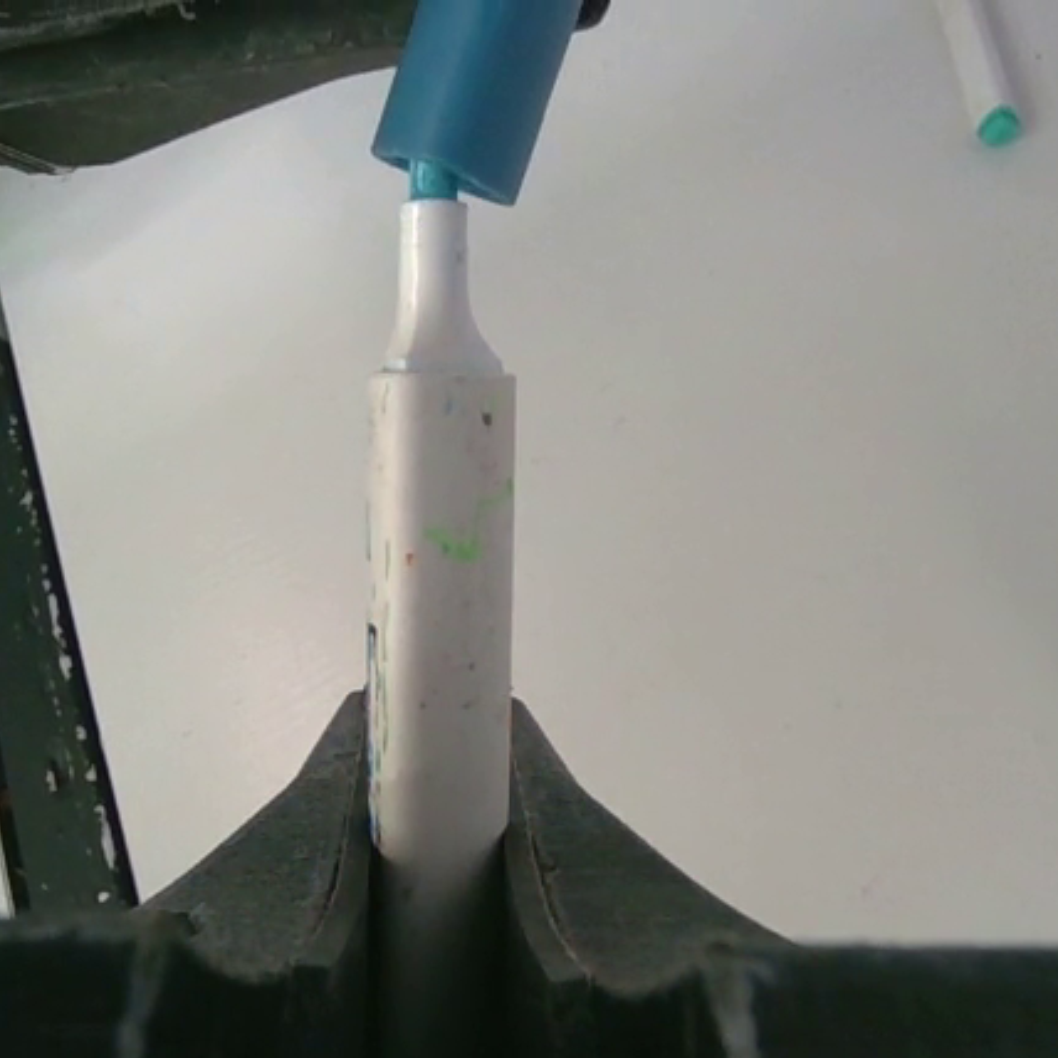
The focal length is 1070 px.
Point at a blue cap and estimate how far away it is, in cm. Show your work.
Location: (461, 124)
Opposite edges: (403, 56), (546, 104)
Apparent size = √((546 - 403)² + (104 - 56)²) = 151 px
Actual size ≈ 1.2 cm
Distance = focal length × actual size / apparent size = 1070 × 1.2 / 151 = 8.5 cm
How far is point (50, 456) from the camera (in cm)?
46.7
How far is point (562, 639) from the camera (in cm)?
35.6
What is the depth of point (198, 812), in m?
0.388
